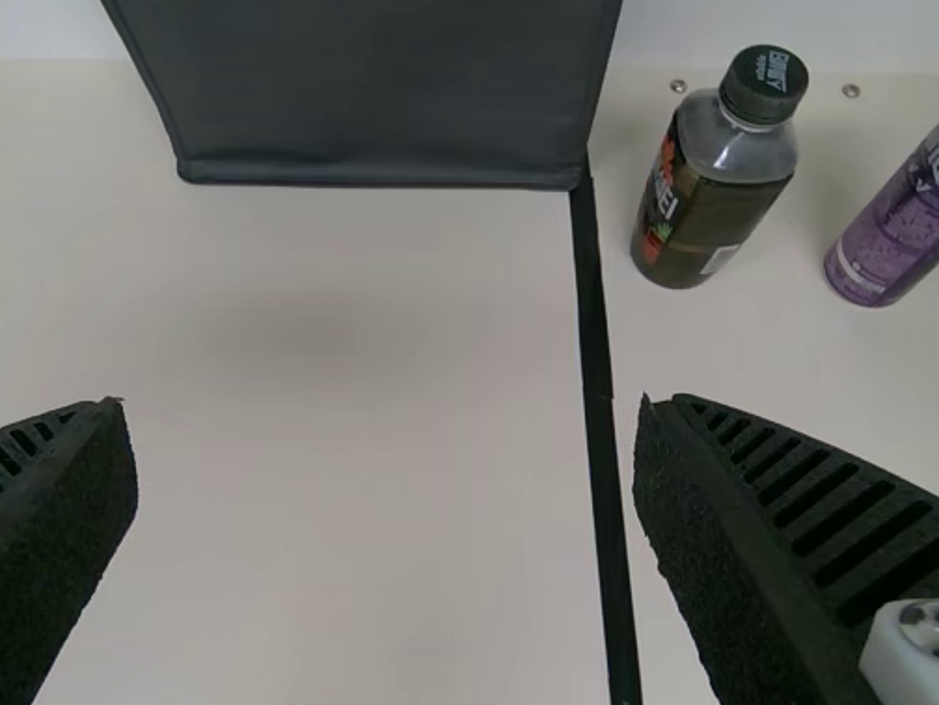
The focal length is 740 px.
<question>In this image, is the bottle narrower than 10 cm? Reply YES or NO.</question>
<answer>YES</answer>
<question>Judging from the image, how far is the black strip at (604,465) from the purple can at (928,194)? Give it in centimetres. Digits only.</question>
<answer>24.3</answer>
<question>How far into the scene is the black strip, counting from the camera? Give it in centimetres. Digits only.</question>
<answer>45.6</answer>
